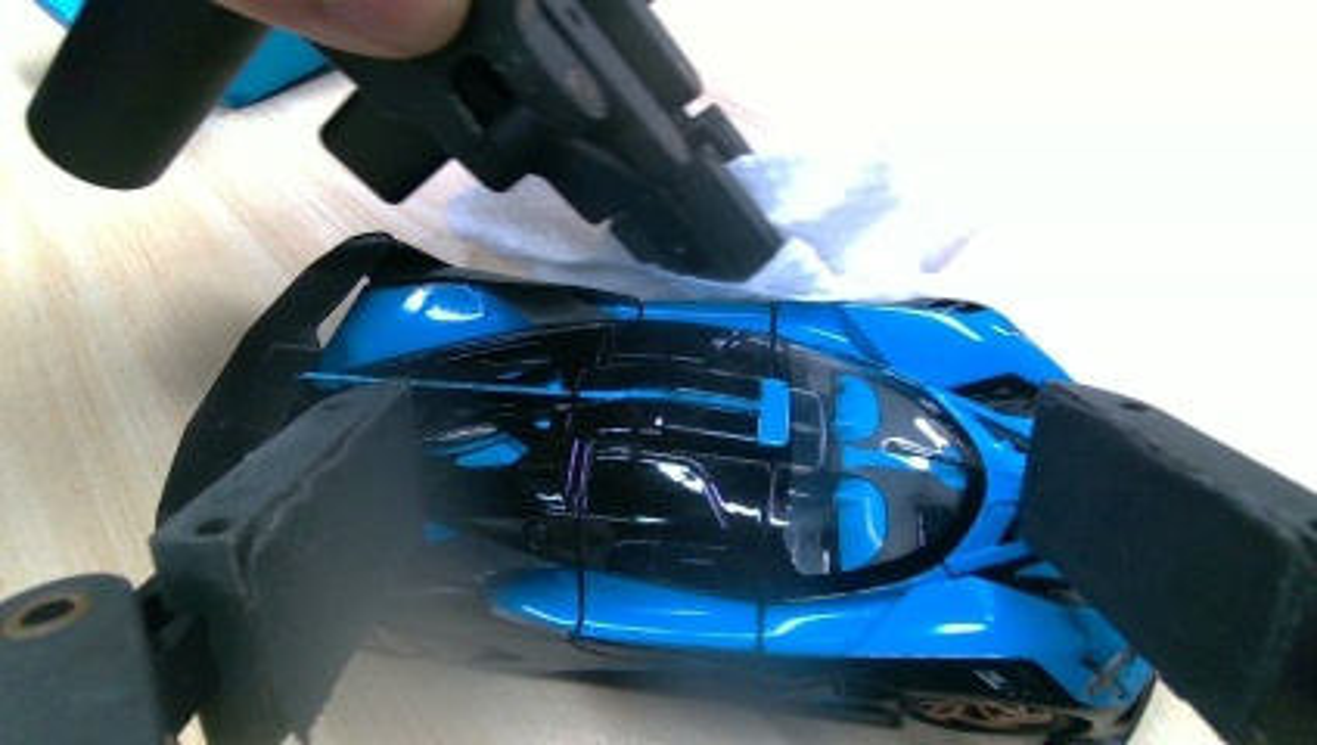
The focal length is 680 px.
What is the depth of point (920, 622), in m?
0.09
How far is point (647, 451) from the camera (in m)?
0.10
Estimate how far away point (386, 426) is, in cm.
7.4
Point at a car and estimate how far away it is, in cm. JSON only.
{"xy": [725, 473], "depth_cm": 9.4}
